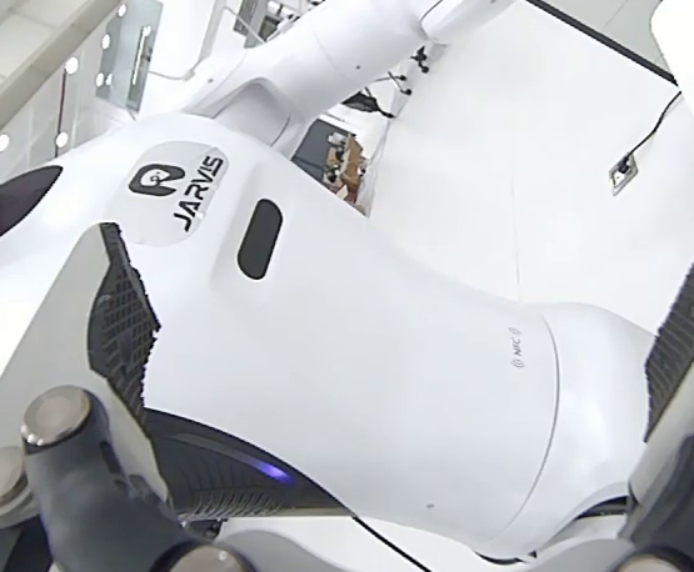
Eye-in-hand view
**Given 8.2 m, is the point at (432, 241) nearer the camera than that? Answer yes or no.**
Yes

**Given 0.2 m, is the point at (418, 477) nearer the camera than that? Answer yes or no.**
No

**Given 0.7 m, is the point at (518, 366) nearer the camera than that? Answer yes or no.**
Yes

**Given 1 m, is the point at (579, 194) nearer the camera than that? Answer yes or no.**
No

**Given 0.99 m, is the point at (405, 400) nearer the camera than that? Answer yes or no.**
Yes

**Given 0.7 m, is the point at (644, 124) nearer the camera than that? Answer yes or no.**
No

